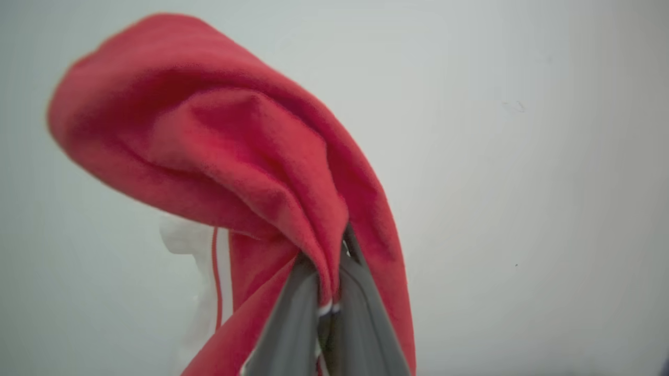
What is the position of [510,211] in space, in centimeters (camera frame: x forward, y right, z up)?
(46.5, 32.3, -0.2)

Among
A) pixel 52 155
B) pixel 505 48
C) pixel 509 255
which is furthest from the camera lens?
pixel 509 255

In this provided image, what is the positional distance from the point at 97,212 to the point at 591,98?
84.5cm

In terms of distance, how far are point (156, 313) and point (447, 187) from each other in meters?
0.52

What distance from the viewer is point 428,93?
394 millimetres

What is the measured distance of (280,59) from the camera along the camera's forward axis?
0.35 metres

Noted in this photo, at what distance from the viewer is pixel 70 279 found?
0.36 m

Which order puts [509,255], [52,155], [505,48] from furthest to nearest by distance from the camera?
[509,255] > [505,48] > [52,155]

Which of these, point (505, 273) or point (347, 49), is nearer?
point (347, 49)

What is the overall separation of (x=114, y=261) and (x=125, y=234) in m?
0.05

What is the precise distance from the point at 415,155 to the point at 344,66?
0.572 feet

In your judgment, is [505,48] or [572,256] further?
[572,256]

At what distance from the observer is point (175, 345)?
40.6 cm

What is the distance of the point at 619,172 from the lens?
487mm

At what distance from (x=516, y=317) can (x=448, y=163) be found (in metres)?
0.38

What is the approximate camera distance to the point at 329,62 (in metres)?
0.36

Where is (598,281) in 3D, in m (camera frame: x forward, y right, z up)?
(0.532, 0.578, -0.158)

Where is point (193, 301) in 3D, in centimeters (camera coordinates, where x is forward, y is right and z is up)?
(39.9, -22.6, -14.5)

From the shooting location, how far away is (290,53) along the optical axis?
35.1 cm

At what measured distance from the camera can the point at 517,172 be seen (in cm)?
44.9

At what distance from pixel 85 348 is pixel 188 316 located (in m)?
0.17

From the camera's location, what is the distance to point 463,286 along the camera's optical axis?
48.4 centimetres

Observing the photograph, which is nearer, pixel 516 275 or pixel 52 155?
pixel 52 155
